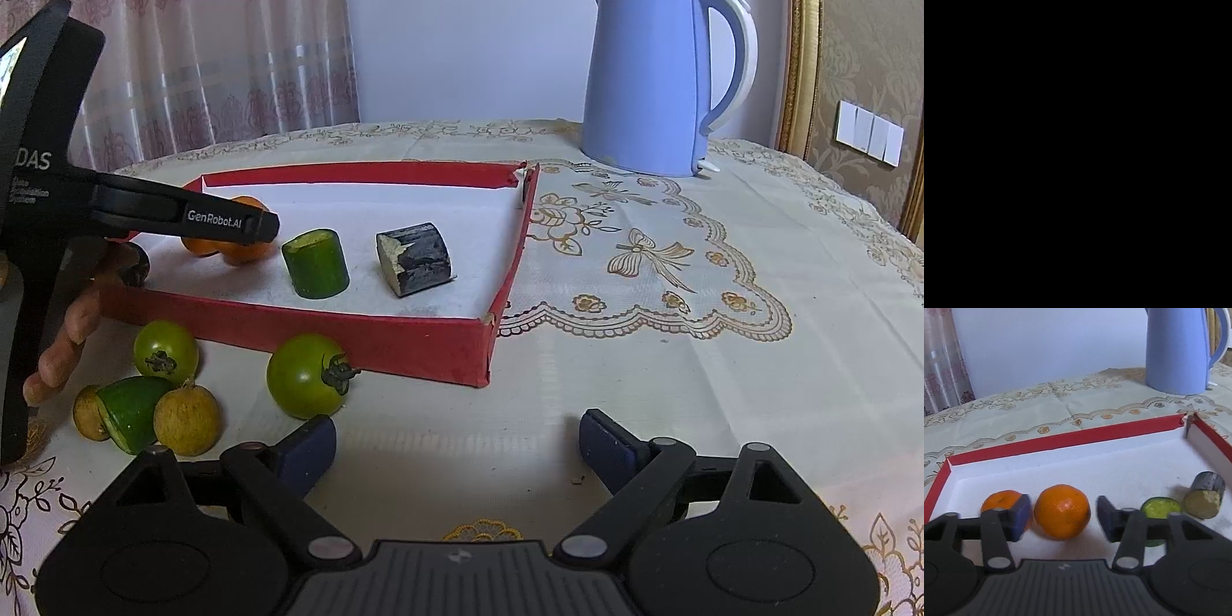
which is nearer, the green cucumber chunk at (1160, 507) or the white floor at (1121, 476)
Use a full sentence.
In the comparison between the green cucumber chunk at (1160, 507) and the white floor at (1121, 476), the closer to the camera is the green cucumber chunk.
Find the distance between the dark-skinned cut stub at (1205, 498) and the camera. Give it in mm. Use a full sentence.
From the lens, the dark-skinned cut stub at (1205, 498) is about 155mm away.
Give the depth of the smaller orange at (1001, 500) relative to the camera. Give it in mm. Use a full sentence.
The depth of the smaller orange at (1001, 500) is 167mm.
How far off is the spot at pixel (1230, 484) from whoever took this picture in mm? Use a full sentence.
The camera is separated from the spot at pixel (1230, 484) by 189mm.
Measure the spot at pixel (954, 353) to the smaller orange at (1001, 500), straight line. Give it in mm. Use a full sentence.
The estimated distance from the smaller orange at (1001, 500) to the spot at pixel (954, 353) is 1179mm.
